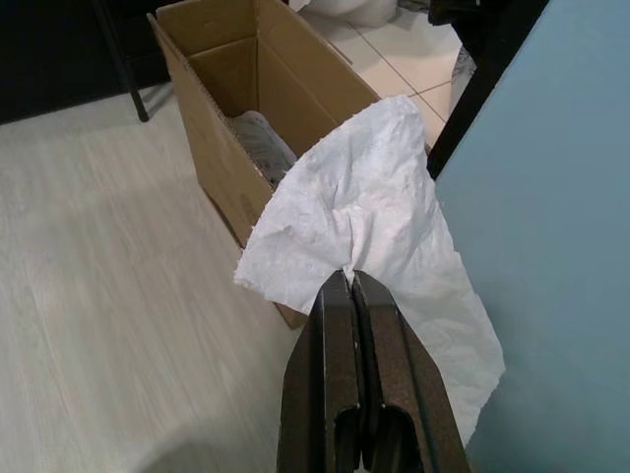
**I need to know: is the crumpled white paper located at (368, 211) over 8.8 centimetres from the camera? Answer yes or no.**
Yes.

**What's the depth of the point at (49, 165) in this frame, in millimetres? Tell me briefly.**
The point at (49, 165) is at a depth of 921 millimetres.

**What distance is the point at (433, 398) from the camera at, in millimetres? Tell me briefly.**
The camera sees the point at (433, 398) at a depth of 68 millimetres.

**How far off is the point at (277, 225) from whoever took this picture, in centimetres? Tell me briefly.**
The camera is separated from the point at (277, 225) by 12.0 centimetres.

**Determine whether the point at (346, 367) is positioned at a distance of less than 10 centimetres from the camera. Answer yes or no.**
Yes.

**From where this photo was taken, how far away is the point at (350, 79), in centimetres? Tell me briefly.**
In camera coordinates, the point at (350, 79) has a depth of 54.4 centimetres.

